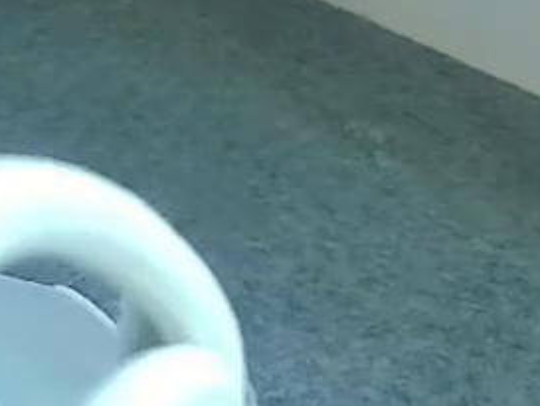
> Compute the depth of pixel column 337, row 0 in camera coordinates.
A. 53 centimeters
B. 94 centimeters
A.
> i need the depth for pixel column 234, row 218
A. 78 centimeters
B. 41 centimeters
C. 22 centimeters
B.
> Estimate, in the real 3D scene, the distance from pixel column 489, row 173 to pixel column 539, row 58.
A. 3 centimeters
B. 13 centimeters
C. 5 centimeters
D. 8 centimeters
D.
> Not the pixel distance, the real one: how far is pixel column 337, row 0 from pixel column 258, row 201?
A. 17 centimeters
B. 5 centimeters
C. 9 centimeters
A.
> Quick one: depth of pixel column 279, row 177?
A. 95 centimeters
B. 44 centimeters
B.
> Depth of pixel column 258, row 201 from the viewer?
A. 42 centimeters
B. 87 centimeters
A.
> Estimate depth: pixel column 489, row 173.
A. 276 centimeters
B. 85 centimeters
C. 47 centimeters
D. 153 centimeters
C.
